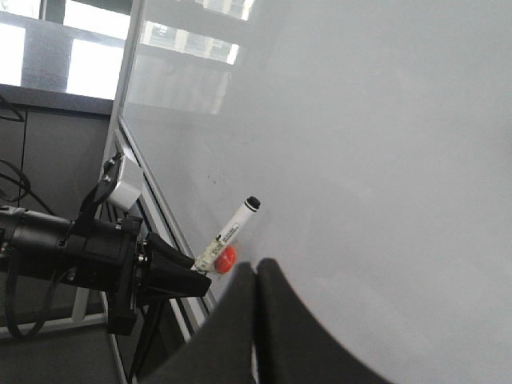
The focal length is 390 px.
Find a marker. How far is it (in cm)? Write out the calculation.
Location: (205, 262)
Edges: (200, 270), (258, 200)
Span in pixels = sqrt((258 - 200)**2 + (270 - 200)**2) = 91 px
True span ~ 9.0 cm
Depth = focal length * true span / span in pixels = 390 * 9.0 / 91 = 38.6 cm
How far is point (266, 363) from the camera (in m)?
0.075
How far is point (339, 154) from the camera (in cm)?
33.2
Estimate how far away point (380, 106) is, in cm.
29.8
